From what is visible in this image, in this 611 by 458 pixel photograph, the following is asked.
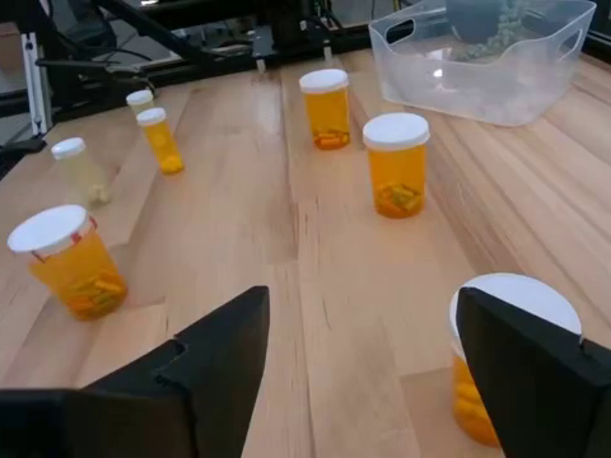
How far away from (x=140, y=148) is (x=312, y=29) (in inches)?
13.54

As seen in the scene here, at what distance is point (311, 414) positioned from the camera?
0.201 metres

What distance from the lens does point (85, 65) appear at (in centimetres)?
61.5

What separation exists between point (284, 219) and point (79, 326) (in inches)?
6.26

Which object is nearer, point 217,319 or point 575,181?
point 217,319

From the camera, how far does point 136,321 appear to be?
27.2 centimetres

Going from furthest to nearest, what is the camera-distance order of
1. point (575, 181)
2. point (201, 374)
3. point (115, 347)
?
point (575, 181) > point (115, 347) > point (201, 374)

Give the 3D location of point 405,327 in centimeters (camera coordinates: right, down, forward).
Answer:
(5.7, 5.6, 23.0)

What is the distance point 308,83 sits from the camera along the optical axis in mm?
381

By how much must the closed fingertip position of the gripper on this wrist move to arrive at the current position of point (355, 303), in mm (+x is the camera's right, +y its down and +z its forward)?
(14, 26, 142)

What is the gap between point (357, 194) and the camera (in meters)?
0.342

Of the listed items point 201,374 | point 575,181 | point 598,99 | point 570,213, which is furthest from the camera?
point 598,99

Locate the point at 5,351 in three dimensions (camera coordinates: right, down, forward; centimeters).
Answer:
(-19.0, 7.8, 27.1)

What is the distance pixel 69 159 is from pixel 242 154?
0.155 m

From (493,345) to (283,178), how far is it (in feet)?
1.020

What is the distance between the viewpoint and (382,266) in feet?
0.888

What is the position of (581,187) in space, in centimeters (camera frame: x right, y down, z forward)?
(20.9, -3.1, 29.8)

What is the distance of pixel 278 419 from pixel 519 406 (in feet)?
0.492

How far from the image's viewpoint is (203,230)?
1.111 ft

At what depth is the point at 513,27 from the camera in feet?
1.625

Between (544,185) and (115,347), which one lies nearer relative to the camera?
(115,347)

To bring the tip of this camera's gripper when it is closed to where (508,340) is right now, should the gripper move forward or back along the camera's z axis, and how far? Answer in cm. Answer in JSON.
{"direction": "back", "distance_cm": 3.0}

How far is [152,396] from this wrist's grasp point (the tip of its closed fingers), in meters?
0.065

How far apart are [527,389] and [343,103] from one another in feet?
1.134

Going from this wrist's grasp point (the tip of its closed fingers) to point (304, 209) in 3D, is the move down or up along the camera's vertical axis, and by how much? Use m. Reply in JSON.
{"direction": "up", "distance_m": 0.036}

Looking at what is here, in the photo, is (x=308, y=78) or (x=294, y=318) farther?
(x=308, y=78)

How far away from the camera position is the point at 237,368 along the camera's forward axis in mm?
79
